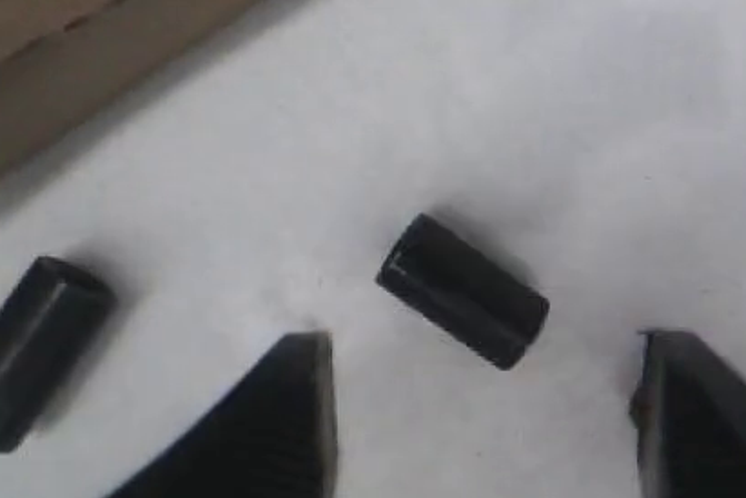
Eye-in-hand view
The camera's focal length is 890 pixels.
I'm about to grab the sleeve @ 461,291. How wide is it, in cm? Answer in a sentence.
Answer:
To fit around the sleeve @ 461,291, the fingers should spread 1.8 cm.
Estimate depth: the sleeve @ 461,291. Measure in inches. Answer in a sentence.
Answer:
From the lens, the sleeve @ 461,291 is about 7.1 in away.
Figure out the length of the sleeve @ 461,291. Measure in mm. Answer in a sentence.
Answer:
The estimated length of the sleeve @ 461,291 is 34 mm.
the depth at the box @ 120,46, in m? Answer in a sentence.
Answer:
Measured from the camera, the box @ 120,46 is 0.156 m away.
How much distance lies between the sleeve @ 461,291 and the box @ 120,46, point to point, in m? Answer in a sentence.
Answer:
A straight line from the sleeve @ 461,291 to the box @ 120,46 would be 0.079 m long.
